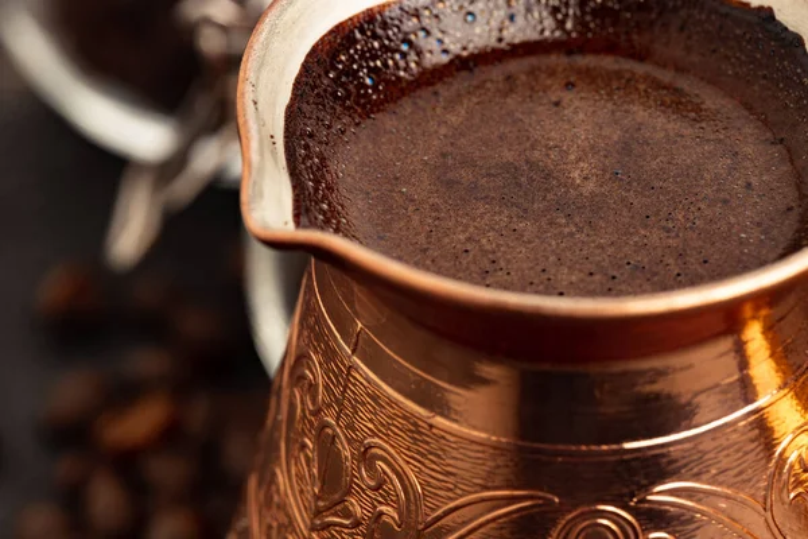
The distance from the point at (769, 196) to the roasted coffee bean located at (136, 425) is 11.3 cm.
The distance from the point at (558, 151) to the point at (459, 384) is 2.0 cm.
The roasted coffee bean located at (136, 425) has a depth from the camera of 20.8 cm.
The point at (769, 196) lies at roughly 11.5 cm from the camera.
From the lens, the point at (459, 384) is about 10.8 cm away.
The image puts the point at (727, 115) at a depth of 12.0 cm.
